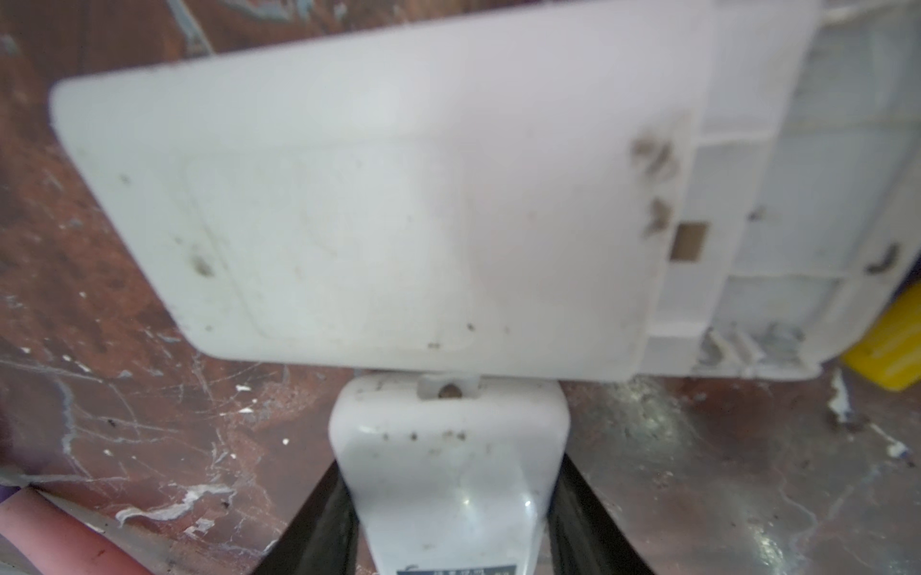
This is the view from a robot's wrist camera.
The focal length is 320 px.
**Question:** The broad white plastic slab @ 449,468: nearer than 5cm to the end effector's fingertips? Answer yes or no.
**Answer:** Yes

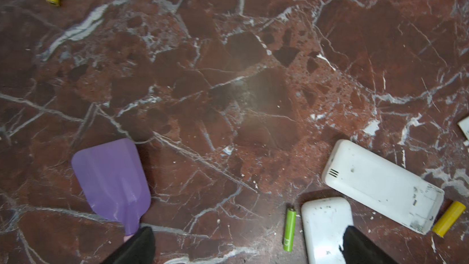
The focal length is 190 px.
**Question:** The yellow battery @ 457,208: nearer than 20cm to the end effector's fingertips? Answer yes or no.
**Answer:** No

